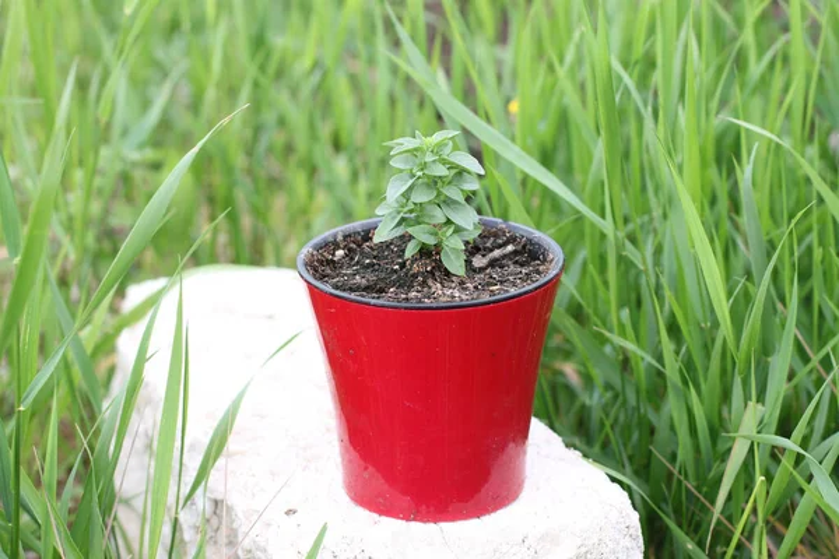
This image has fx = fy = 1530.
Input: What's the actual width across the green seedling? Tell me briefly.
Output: 0.048 meters
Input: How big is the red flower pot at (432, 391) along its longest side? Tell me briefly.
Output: Estimated 0.144 meters.
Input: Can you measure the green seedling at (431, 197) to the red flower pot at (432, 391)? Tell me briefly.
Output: About 0.090 meters apart.
